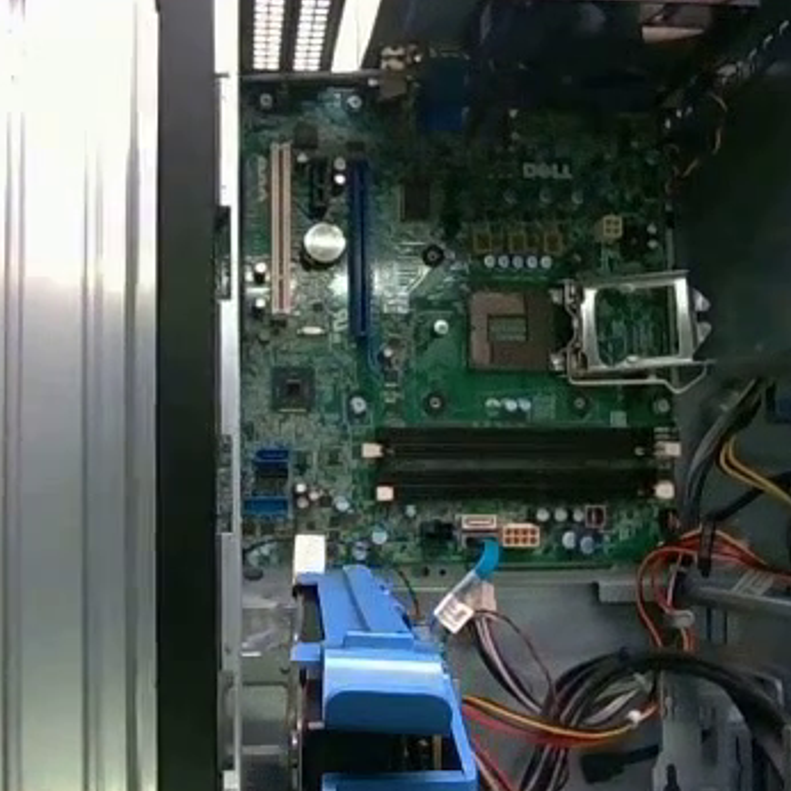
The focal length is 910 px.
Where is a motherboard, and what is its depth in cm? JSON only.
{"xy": [449, 309], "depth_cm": 46.1}
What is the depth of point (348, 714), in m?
0.12
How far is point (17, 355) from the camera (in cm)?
46.0
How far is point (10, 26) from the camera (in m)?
0.47
